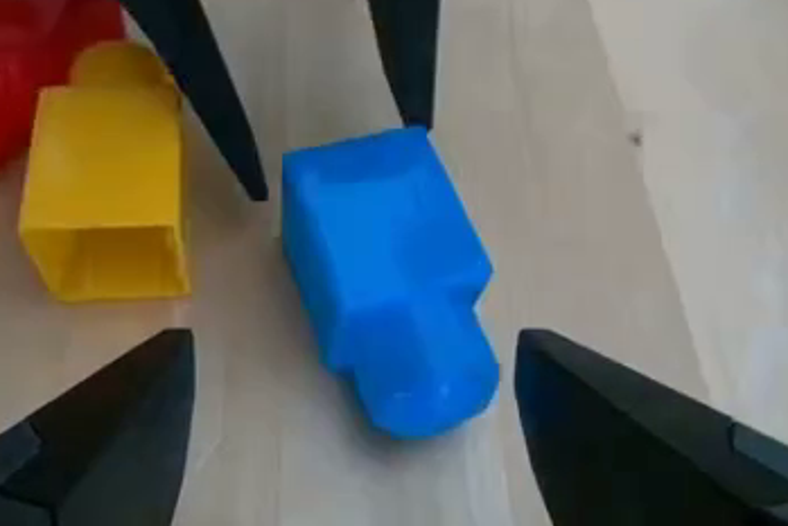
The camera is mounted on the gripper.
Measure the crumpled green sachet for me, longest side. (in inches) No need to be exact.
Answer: No crumpled green sachet in view.
what is distance of the yellow block to the camera
(in inches) No need to be exact.
Answer: 6
